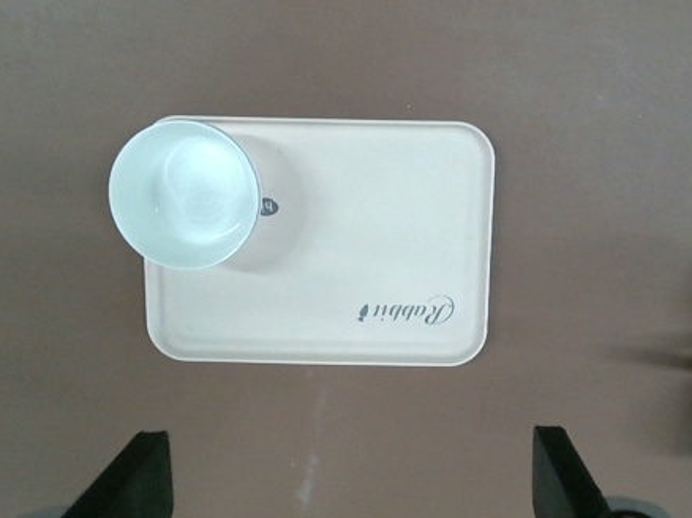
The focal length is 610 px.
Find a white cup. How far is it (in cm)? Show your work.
Pixel: (184, 185)
Endpoints: (109, 194), (259, 194)
Size in the image = 259 − 109 = 150 px
Real size ≈ 11.8 cm
Depth = focal length × real size / size in the image = 610 × 11.8 / 150 = 48.0 cm
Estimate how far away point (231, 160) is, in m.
0.516
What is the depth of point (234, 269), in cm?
55.2
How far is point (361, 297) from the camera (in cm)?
55.6
